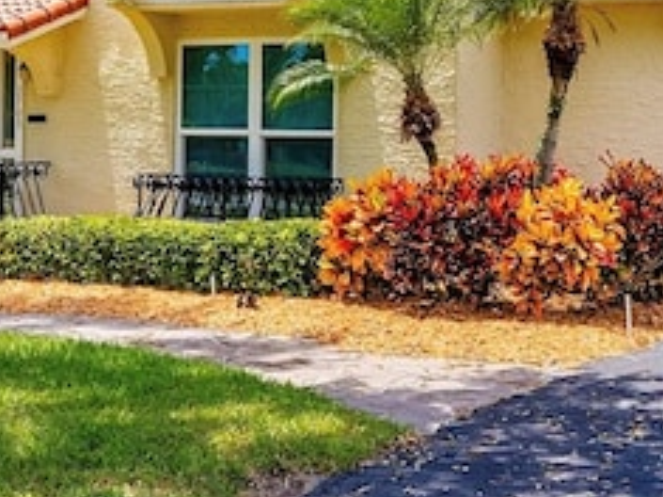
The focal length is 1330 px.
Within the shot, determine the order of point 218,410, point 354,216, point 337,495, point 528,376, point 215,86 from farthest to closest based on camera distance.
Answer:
point 215,86
point 354,216
point 528,376
point 218,410
point 337,495

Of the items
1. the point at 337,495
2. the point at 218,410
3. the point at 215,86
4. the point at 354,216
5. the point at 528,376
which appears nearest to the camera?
the point at 337,495

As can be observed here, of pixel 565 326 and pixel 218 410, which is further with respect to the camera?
pixel 565 326

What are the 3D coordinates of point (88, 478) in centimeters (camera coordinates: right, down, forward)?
(-124, 117, 697)

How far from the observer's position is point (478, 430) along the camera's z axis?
838 cm

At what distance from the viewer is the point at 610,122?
14.8 metres

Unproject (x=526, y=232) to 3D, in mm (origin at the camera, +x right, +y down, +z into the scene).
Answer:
(1789, -148, 12174)

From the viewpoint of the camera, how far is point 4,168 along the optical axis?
16.5 meters

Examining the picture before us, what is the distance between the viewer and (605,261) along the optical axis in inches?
477

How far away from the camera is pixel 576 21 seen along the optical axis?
13029 millimetres

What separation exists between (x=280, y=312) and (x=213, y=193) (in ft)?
11.3

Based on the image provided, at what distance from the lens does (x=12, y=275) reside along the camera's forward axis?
1522 cm

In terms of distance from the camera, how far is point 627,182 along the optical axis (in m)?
13.0

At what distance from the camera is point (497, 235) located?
1243 cm

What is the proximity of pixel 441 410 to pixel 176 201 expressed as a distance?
7749 millimetres

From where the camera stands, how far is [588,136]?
14.9 m

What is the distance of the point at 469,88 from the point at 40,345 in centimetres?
599

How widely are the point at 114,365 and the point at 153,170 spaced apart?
21.7ft

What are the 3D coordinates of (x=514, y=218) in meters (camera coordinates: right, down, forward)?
(1.71, -0.28, 12.37)

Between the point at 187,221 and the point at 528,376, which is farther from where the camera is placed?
the point at 187,221

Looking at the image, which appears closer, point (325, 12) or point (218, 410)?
point (218, 410)

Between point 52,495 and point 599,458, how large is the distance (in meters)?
3.05

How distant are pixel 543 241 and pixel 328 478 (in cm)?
534
